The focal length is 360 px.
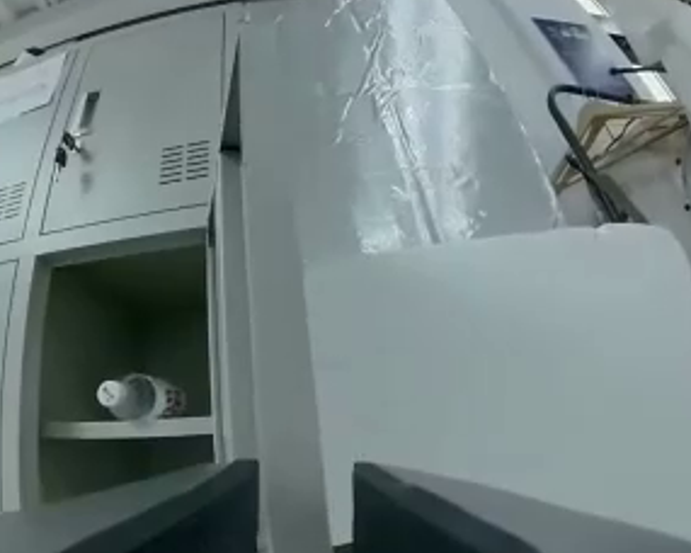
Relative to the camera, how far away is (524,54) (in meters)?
1.230

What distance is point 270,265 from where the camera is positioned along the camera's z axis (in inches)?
5.07

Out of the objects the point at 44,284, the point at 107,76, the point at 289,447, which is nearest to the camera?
the point at 289,447

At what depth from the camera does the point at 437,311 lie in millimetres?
324

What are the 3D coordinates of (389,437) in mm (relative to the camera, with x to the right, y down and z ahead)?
(37, 130, 285)

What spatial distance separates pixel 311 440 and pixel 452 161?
51.4 cm

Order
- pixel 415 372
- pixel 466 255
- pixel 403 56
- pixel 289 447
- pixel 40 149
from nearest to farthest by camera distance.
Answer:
1. pixel 289 447
2. pixel 415 372
3. pixel 466 255
4. pixel 40 149
5. pixel 403 56

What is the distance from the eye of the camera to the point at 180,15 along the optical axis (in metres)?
0.559

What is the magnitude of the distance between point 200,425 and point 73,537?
363 millimetres

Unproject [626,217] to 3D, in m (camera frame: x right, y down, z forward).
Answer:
(0.612, -0.128, 0.707)

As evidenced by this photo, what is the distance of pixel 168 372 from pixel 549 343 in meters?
0.701

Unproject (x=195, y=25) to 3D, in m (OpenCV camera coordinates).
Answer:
(-0.256, -0.452, 0.545)

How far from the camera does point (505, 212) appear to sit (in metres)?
0.517

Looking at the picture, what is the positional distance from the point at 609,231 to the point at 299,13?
0.686 meters

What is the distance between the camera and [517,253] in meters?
0.346

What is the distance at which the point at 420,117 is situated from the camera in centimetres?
56.9

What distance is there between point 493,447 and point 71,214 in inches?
21.44

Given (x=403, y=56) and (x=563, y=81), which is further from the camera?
(x=563, y=81)

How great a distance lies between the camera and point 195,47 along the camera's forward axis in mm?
521

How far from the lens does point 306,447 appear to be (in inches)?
4.54

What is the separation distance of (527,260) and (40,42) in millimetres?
1992

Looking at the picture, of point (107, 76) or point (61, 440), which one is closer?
point (61, 440)
